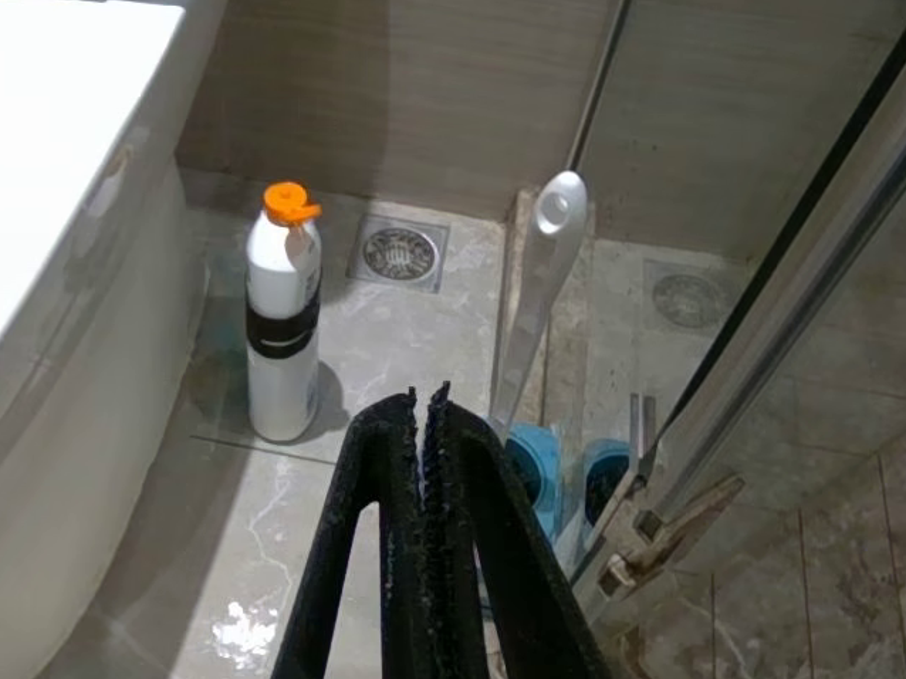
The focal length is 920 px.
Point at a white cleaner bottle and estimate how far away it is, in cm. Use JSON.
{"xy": [281, 242], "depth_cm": 67.6}
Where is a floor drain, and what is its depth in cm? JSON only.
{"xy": [401, 246], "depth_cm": 102.1}
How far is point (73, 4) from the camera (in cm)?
53.1
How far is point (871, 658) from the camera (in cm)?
77.5
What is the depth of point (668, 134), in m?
0.888
